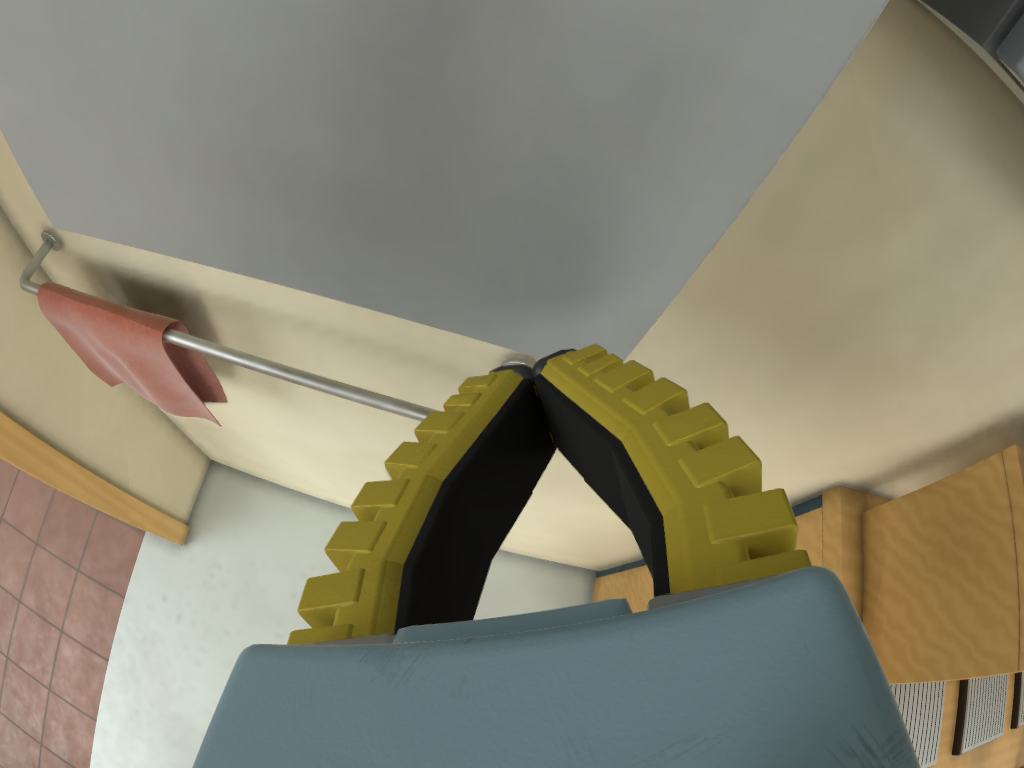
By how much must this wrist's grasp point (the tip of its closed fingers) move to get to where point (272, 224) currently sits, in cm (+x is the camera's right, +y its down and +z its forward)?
(-10.6, -7.1, 3.6)

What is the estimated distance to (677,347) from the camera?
1.250ft

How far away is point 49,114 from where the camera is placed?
4.90 inches

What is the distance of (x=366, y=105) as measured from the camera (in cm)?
12.4

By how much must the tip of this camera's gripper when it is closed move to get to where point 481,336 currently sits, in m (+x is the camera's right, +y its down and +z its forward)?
(-0.023, -0.027, 0.078)

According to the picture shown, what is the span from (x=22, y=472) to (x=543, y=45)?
1867 millimetres

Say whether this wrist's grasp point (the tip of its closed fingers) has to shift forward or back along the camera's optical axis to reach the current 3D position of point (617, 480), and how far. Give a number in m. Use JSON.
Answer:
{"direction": "back", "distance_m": 0.041}

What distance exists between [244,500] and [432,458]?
1.341 meters

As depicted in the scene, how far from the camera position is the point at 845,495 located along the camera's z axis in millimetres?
533

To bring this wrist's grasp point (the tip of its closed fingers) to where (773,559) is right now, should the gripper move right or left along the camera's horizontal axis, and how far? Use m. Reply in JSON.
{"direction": "right", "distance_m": 0.025}

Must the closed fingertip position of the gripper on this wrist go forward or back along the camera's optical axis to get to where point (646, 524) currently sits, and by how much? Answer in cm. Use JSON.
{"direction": "back", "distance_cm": 6.2}

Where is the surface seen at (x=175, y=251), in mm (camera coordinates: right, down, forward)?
(-169, -67, 202)

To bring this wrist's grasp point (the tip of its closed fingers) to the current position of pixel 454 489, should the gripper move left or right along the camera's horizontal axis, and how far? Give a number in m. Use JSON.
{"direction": "left", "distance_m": 0.021}

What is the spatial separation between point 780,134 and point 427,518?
0.417 feet

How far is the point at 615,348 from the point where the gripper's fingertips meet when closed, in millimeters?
77

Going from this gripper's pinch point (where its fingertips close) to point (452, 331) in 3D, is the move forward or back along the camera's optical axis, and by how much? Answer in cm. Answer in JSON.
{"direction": "forward", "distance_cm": 7.9}

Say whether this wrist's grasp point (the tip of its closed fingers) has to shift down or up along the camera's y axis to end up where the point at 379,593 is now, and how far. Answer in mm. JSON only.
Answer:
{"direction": "down", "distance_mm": 29}

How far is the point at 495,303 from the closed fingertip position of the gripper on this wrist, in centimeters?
7.0

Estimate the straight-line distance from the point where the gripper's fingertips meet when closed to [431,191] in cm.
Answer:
7.8

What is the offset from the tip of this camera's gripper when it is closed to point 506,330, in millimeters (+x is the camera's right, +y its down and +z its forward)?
(-12, -29, 70)
